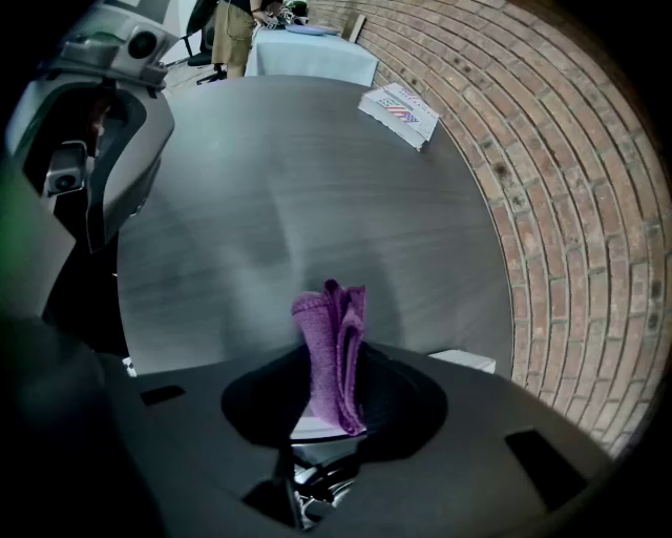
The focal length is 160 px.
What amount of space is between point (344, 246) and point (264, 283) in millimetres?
106

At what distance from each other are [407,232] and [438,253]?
72 mm

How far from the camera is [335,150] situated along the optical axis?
221mm

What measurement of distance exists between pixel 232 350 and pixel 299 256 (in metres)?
0.130

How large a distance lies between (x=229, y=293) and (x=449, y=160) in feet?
1.847

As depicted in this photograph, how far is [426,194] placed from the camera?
0.859 feet

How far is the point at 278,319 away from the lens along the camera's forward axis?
6.42 inches

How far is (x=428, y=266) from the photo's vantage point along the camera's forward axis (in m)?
0.232

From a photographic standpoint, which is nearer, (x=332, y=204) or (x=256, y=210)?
(x=256, y=210)

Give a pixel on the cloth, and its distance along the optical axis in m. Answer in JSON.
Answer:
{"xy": [333, 337], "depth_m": 0.091}

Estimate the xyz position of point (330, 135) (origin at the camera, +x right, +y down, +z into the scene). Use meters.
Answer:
(-0.006, -0.225, 0.225)

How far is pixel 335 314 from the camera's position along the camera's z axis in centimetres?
10.0

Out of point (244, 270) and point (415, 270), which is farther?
point (415, 270)

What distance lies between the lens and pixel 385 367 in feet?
0.217

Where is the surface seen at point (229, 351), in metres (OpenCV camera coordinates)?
(-0.113, 0.092, 0.142)

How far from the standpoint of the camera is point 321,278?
18.3 centimetres

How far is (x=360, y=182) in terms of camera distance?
0.222 m
